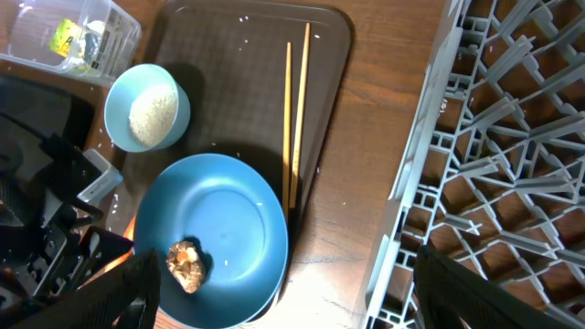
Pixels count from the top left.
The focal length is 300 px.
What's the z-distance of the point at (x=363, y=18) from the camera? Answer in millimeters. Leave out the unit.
374
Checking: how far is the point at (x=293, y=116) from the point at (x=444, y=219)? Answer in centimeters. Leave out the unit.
20.9
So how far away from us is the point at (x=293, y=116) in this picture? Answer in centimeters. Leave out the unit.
37.8
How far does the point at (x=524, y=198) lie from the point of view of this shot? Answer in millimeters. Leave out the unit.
294
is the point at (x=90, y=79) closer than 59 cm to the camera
Yep
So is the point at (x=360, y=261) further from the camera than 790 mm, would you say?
Nope
